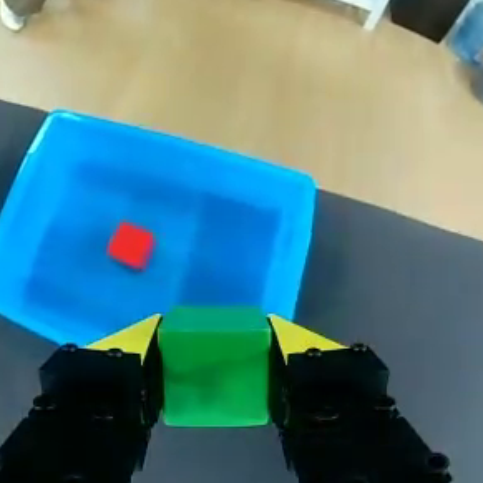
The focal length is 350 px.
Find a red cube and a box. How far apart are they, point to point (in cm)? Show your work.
Red cube: at (130, 244), depth: about 26.9 cm
Box: at (188, 151), depth: about 26.3 cm
Offset in the image plane: about 8.6 cm
Depth offset = 26.9 - 26.3 = 0.6 cm
Straight-line distance = sqrt(offset in the image plane^2 + depth offset^2) = sqrt(8.6^2 + 0.6^2) = 8.6 cm
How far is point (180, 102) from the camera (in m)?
1.216
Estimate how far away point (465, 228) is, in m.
1.130
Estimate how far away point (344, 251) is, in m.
0.317
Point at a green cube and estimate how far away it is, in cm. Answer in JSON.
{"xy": [213, 369], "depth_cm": 9.6}
